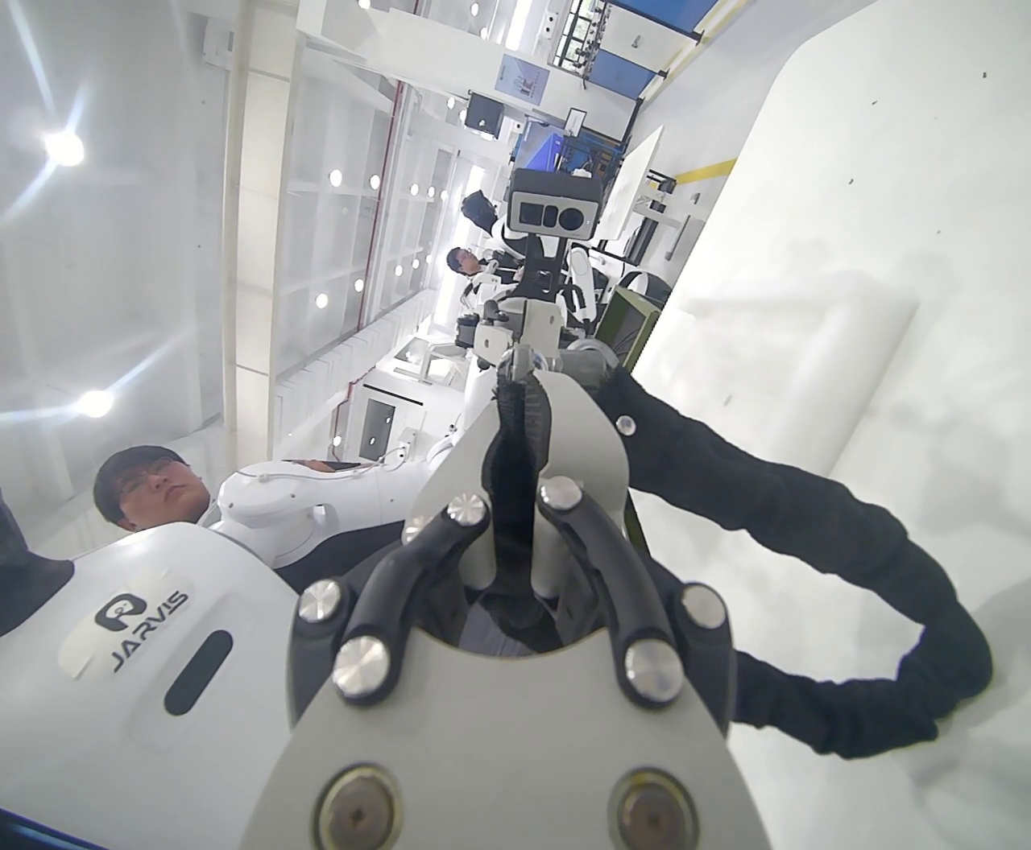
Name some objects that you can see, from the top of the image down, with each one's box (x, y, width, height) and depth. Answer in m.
blue panel: [589, 50, 65, 49]; 4.615 m
black speaker: [465, 93, 39, 45]; 4.733 m
black speaker: [507, 169, 95, 71]; 0.266 m
green crate: [594, 287, 67, 83]; 0.926 m

